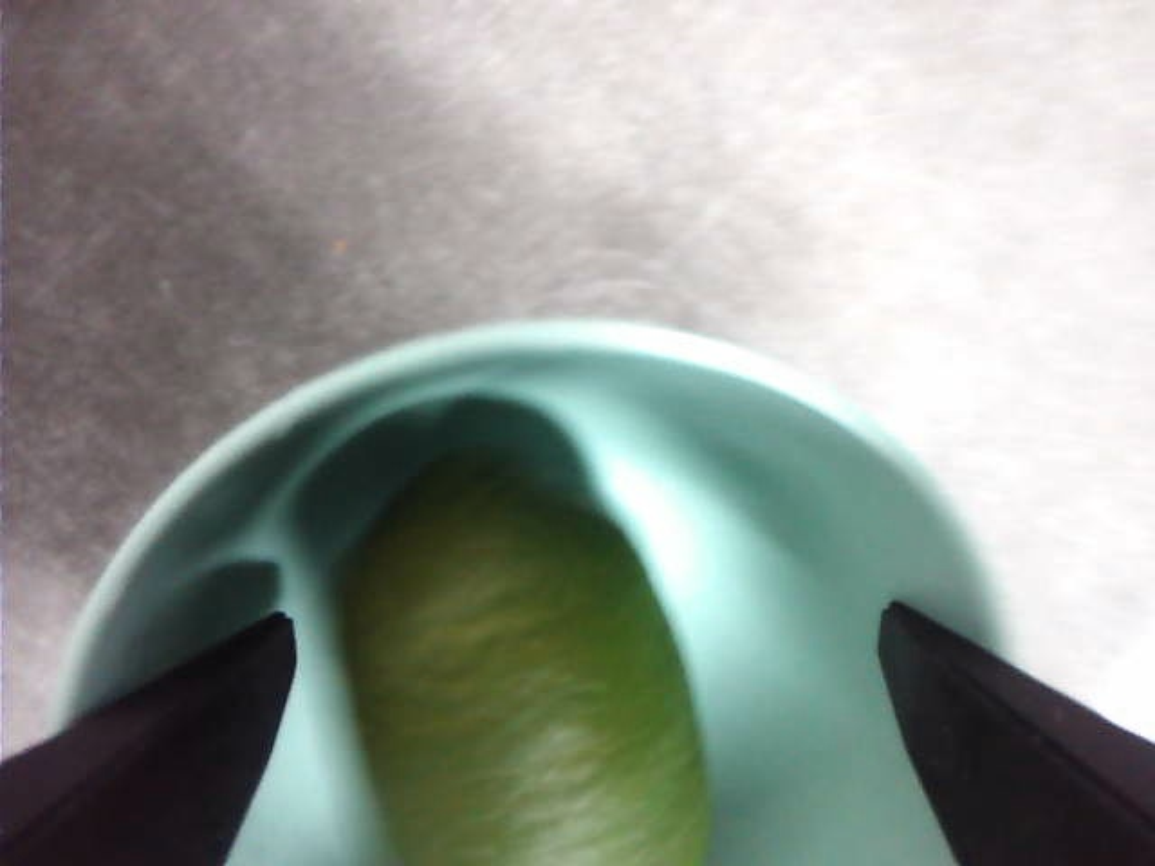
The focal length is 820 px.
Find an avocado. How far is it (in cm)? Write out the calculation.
Pixel: (526, 706)
Opposite edges: (352, 694), (676, 650)
Size in pixels = sqrt((676 - 352)^2 + (694 - 650)^2) = 327 px
Actual size ≈ 4.7 cm
Depth = focal length * actual size / size in pixels = 820 * 4.7 / 327 = 11.8 cm
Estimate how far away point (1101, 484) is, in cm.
17.8
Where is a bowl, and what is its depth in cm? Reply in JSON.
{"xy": [794, 543], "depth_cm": 14.7}
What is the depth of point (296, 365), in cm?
14.4
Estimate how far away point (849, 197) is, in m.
0.156
